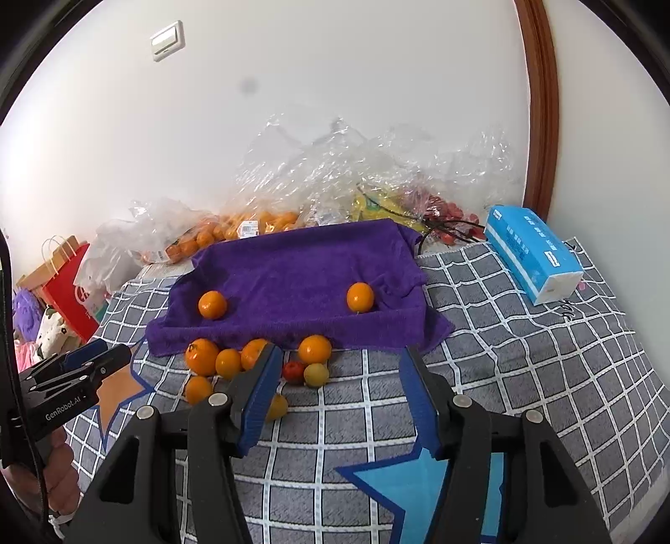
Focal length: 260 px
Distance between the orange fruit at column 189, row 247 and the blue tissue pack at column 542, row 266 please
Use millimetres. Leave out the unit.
623
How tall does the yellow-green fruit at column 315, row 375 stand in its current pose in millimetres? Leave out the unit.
15
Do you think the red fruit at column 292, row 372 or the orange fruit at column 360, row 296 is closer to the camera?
red fruit
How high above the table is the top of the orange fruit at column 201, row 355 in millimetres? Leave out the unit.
30
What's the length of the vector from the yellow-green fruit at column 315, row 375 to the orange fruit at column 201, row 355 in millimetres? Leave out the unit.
132
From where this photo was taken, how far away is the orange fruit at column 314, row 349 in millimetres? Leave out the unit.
252
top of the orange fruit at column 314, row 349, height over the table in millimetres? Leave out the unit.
21
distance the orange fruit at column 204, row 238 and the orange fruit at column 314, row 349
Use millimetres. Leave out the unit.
398
